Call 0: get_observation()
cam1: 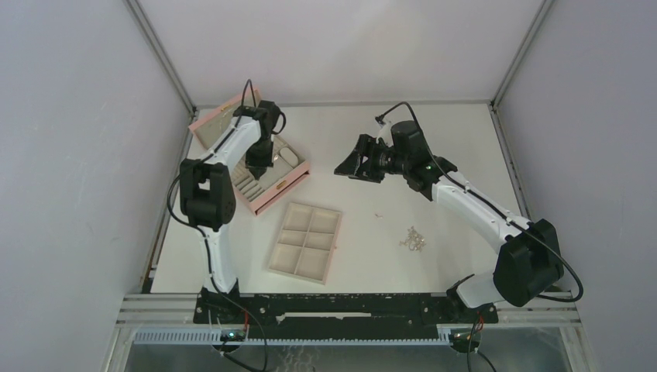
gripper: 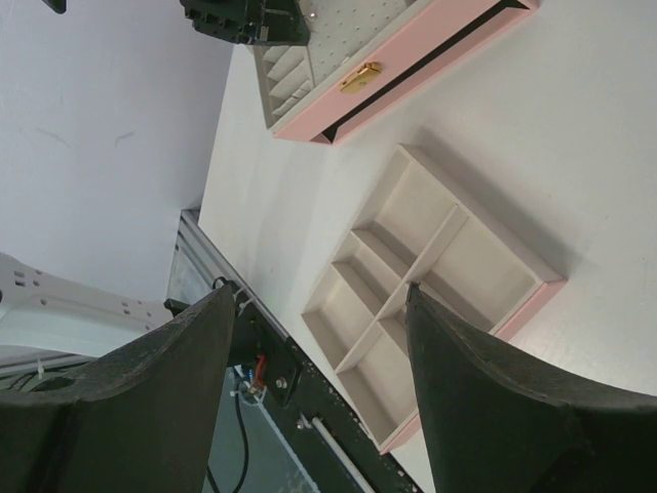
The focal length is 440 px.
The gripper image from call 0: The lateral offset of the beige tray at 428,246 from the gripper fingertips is 8.5 cm to the right.
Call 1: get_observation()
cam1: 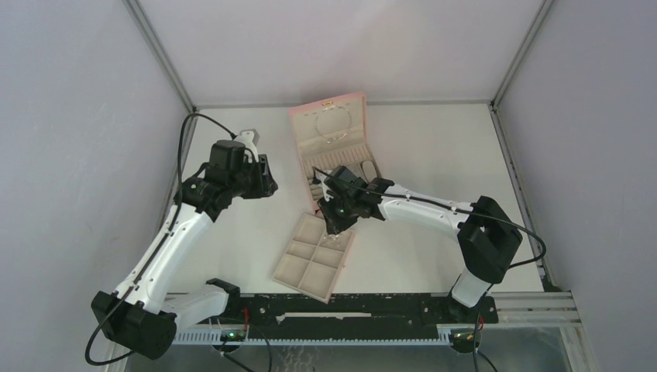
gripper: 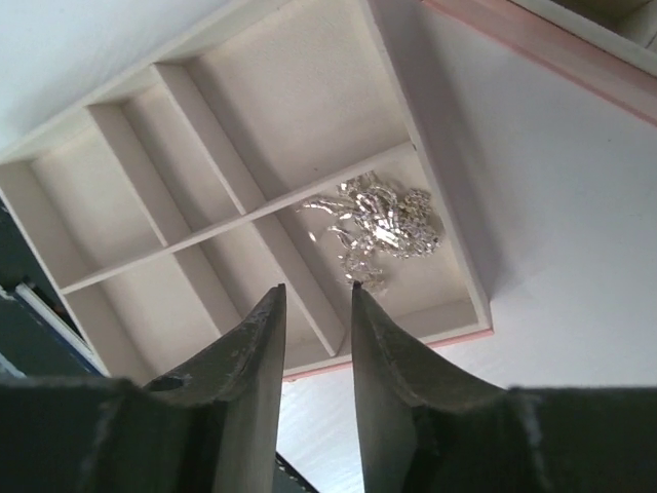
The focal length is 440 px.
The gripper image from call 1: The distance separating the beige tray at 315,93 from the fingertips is 10.0 cm.
